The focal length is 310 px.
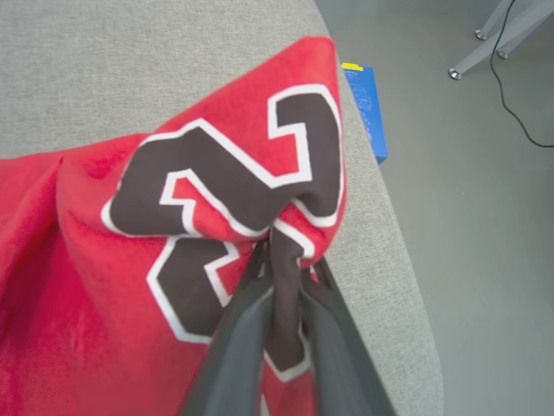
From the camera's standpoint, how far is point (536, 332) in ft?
2.741

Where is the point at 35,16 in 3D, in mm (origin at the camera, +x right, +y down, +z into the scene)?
(-173, -137, 212)

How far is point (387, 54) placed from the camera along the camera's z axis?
1.049m

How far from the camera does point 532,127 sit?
1.066 meters

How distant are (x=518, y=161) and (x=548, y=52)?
578mm

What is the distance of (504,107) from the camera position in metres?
1.082

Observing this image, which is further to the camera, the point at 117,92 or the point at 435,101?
the point at 435,101

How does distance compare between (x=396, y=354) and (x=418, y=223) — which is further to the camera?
(x=418, y=223)

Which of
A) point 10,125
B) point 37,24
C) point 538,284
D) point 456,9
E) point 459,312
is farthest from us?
point 456,9

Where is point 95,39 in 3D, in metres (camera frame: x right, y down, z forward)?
(-0.131, -0.121, 0.217)

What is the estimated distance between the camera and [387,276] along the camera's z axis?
22.6cm

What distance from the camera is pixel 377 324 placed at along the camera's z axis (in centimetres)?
21.3

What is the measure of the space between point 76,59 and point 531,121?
136.8 cm

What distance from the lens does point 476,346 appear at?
757 millimetres

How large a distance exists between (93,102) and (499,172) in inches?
45.42

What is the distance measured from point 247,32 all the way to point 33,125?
17.5 centimetres

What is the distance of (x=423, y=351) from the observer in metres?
0.215
